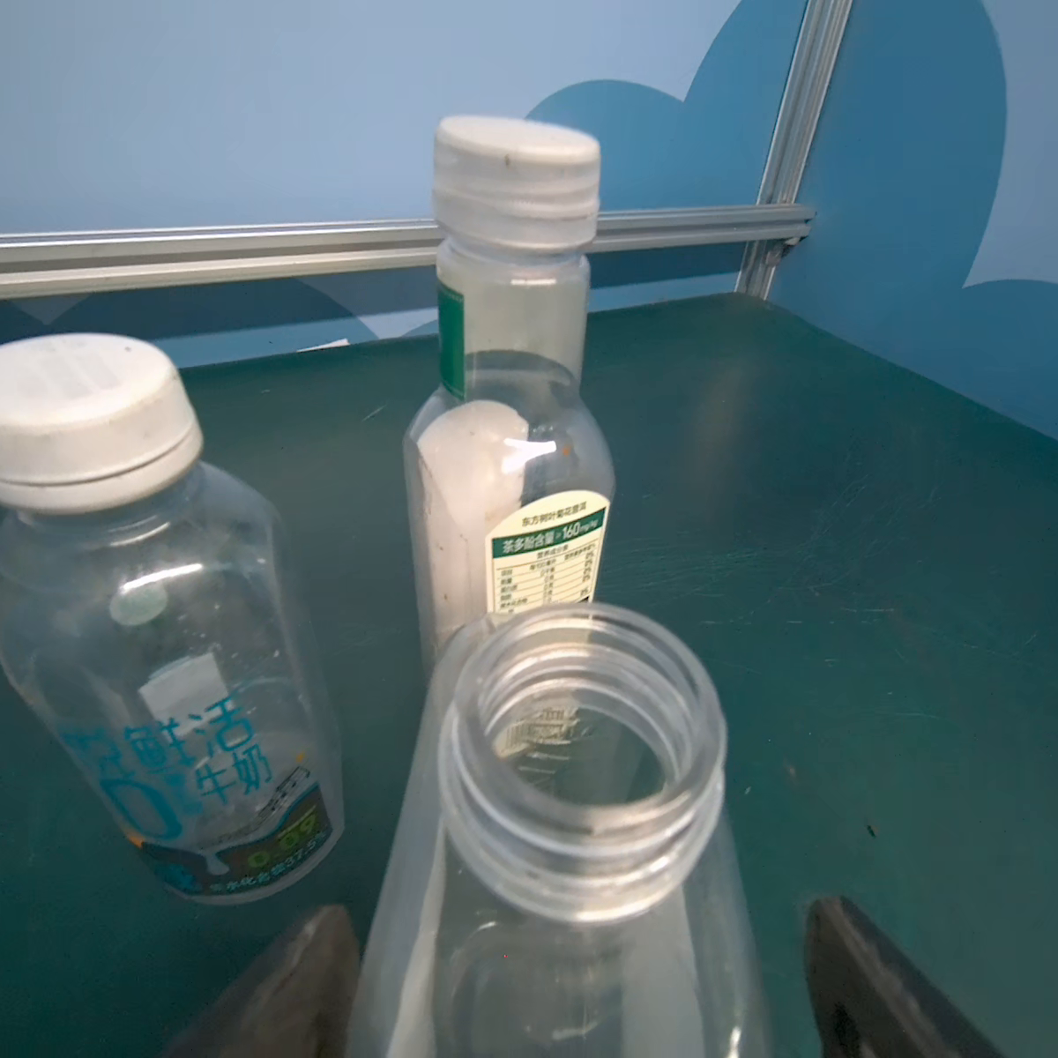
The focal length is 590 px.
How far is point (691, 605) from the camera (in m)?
0.324
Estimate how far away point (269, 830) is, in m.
0.175
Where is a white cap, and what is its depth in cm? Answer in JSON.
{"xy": [66, 413], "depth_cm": 10.7}
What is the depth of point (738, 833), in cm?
23.7
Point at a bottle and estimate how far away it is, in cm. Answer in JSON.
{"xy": [148, 629], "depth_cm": 12.5}
